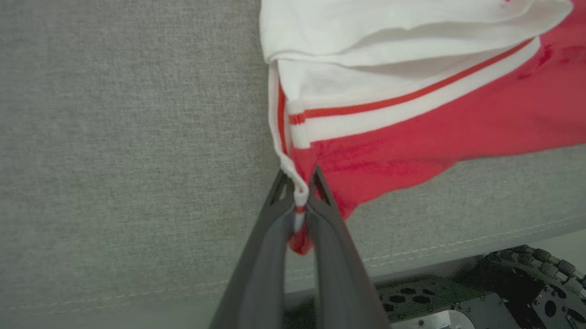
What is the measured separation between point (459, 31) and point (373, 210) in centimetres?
10.6

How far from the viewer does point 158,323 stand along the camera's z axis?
0.126 metres

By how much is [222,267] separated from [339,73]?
0.114 m

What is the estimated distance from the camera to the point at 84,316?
11.7 cm

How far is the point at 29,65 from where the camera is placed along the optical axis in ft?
0.335

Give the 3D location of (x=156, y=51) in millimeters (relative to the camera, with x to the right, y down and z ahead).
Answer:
(-64, -54, 111)

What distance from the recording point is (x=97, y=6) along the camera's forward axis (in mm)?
107

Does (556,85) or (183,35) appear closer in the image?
(183,35)

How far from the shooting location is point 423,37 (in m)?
0.120

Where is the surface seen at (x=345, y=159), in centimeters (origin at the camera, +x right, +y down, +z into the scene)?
(2.8, -0.3, 12.6)

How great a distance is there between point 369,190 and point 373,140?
1.07 inches

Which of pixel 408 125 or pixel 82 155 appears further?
pixel 408 125

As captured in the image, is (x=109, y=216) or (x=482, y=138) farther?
(x=482, y=138)

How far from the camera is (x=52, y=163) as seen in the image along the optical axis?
105mm

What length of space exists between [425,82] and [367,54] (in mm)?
39

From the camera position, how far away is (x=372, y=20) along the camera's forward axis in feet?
0.372

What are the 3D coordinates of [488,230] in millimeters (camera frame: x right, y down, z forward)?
(125, 42, 151)

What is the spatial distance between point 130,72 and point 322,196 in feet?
0.344

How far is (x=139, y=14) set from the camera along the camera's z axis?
109mm

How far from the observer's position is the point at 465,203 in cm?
14.2

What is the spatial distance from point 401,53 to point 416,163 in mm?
59
